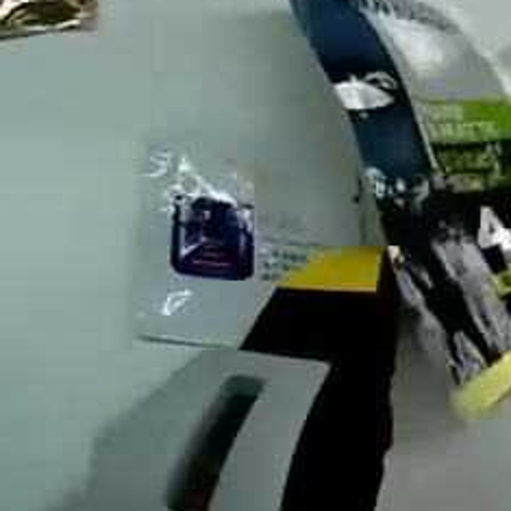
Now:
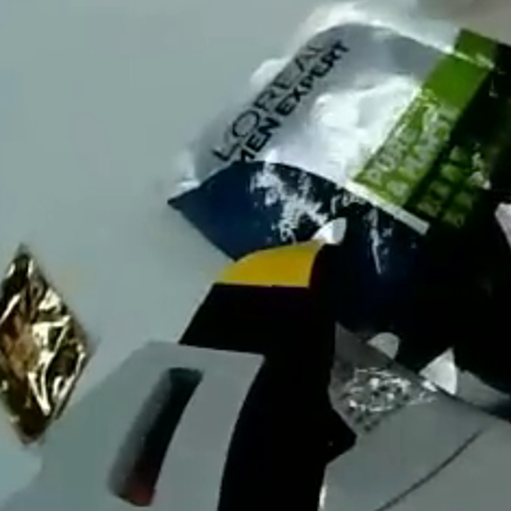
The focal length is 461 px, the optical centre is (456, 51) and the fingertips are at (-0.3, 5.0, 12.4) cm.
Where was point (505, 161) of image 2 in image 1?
[505, 190]
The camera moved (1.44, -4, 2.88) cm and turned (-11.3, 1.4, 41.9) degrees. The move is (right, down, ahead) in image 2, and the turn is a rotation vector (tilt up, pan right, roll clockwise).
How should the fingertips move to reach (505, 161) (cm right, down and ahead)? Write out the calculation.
Match in image 1: (505, 190)
Lens distortion: small
Corrected for the turn = (505, 190) rotated by (11.3, -1.4, -41.9) degrees = (540, 41)
Disparity in y = 41 − 161 = -120 px
Pixels from centre = 41 − 51 = -10 px
Depth = (focal length × move down − pixels from centre × move ahead) ÷ disparity = (461 × (-4) − (-10) × 2.88) ÷ (-120) = (-1844 − (-28.8)) ÷ (-120) = -1815.2 ÷ (-120) = 15.1 cm
Right of the camera = (x − centre x) × depth ÷ focal length = (505 − 456) × 15.1 ÷ 461 = 1.6 cm
Down from the camera = (y − centre y) × depth ÷ focal length = (161 − 51) × 15.1 ÷ 461 = 3.6 cm
Offset = (right, down, depth) − fingertips = (1.6, 3.6, 15.1) − (-0.3, 5.0, 12.4) = (1.9, -1.4, 2.7) cm
Between the fingers? no
